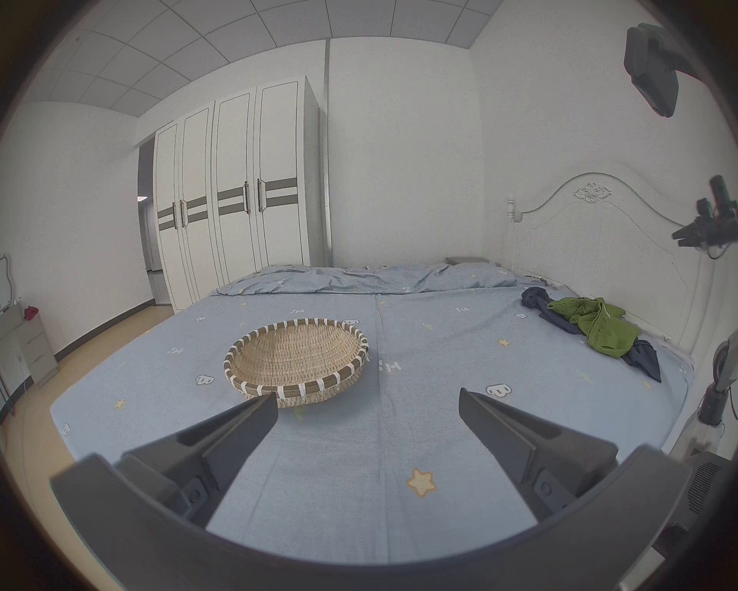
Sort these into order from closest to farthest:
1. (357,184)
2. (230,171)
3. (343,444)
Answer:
(343,444) → (230,171) → (357,184)

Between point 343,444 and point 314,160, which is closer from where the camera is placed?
point 343,444

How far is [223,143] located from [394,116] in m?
1.518

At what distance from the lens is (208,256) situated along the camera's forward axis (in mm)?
1371

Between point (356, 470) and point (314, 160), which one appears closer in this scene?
point (356, 470)

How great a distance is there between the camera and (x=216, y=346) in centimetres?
48.0

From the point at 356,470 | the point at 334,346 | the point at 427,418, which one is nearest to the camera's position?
the point at 356,470

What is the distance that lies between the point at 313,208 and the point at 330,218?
309 mm

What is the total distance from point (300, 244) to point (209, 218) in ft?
2.710

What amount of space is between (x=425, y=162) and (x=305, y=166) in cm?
112.3

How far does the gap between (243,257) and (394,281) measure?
1.221 m

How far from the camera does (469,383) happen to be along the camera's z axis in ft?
1.155

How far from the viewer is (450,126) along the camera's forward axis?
150.5 cm

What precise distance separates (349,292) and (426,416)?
67.8cm

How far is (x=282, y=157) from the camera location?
1164 millimetres

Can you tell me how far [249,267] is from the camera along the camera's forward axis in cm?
141.8

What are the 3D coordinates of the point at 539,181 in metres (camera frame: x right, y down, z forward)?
(1.126, -0.750, 0.946)

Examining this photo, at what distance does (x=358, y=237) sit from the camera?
6.126 ft

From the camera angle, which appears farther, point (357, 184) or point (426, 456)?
point (357, 184)

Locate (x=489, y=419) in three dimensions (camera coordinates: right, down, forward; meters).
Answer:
(0.051, 0.052, 0.067)

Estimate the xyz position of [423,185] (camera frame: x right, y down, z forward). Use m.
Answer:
(0.514, -1.045, 1.714)

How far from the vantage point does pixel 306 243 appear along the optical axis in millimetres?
1378

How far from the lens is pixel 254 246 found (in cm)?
136.7
